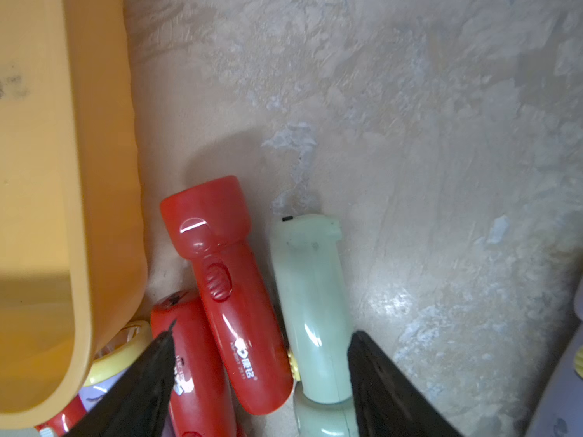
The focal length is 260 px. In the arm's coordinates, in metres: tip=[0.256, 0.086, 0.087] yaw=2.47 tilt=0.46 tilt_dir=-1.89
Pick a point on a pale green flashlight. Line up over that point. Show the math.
Pale green flashlight: pixel (314, 302)
Spot straight below the gripper: (278, 300)
Gap right in the image ≈ 0.019 m
Gap up in the image ≈ 0.002 m
Image right, in the arm's axes = (cos(yaw), sin(yaw)) = (cos(2.47), sin(2.47)) = (-0.783, 0.622)
Image up, in the arm's axes = (-sin(yaw), cos(yaw)) = (-0.622, -0.783)
Move = gap right × image right + gap up × image up = 0.019 × (-0.783, 0.622) + 0.002 × (-0.622, -0.783) = (-0.016, 0.010) m
New position = tip + move = (0.256, 0.086) + (-0.016, 0.010) = (0.240, 0.096) m
Length of the move = √((-0.016)² + 0.010²) = 0.019 m
Lined up already (within 0.02 m)? 0.019 < 0.02, so yes
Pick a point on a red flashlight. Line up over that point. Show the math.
Red flashlight: pixel (229, 286)
Spot straight below the gripper: (278, 300)
Gap right in the image ≈ -0.025 m
Gap up in the image ≈ 0.009 m
Image right, in the arm's axes = (cos(yaw), sin(yaw)) = (cos(2.47), sin(2.47)) = (-0.783, 0.622)
Image up, in the arm's axes = (-sin(yaw), cos(yaw)) = (-0.622, -0.783)
Move = gap right × image right + gap up × image up = -0.025 × (-0.783, 0.622) + 0.009 × (-0.622, -0.783) = (0.014, -0.023) m
New position = tip + move = (0.256, 0.086) + (0.014, -0.023) = (0.270, 0.063) m
Length of the move = √(0.014² + (-0.023)²) = 0.027 m
Lined up already (within 0.02 m)? 0.027 ≥ 0.02, so no
